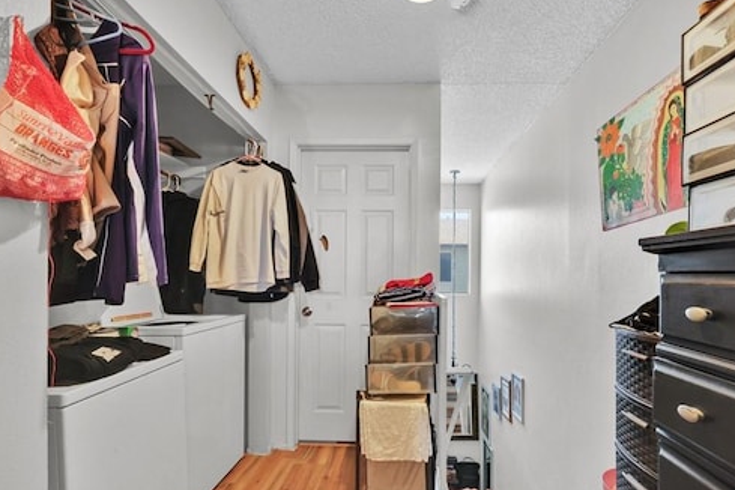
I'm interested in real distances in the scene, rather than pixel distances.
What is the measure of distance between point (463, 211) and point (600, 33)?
12.9 ft

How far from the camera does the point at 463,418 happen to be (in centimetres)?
550

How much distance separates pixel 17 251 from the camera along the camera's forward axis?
99 cm

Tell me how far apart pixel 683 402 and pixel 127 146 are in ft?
5.13

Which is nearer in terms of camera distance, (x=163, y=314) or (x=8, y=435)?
(x=8, y=435)

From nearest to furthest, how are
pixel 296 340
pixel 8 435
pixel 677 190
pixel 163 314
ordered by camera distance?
pixel 8 435 → pixel 677 190 → pixel 163 314 → pixel 296 340

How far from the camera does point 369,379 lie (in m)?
1.86

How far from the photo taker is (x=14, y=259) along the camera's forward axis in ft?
3.22

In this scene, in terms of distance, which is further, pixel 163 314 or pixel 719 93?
pixel 163 314

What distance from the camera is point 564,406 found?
2.49 metres

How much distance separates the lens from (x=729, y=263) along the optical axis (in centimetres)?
68

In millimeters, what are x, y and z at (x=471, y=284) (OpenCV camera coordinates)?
(1555, 604, 5900)

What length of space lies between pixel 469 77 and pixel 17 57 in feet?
7.98

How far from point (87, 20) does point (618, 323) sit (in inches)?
75.5

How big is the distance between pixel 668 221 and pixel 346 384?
2.17 metres

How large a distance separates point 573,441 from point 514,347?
58.8 inches

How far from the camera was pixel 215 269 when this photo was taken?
7.45 ft

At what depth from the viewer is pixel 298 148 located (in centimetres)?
298

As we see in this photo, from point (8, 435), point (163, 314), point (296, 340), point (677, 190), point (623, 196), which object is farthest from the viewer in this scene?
point (296, 340)

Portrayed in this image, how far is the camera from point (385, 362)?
6.16ft

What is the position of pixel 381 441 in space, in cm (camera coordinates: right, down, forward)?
(7, 89, 178)

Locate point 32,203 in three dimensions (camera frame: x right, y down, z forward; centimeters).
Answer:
(-80, -9, 104)
